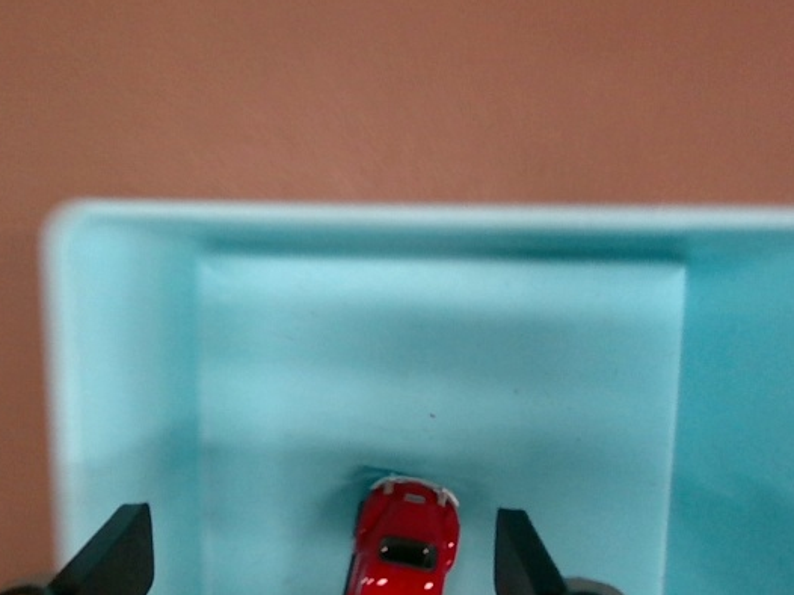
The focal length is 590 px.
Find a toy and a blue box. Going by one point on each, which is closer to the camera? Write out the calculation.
Toy: pixel (405, 535), depth ≈ 22.9 cm
Blue box: pixel (624, 375), depth ≈ 25.8 cm
Comparison: 22.9 < 25.8
Closer: toy
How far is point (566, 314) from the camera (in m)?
0.26
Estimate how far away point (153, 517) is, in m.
0.23
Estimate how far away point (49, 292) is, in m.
0.27
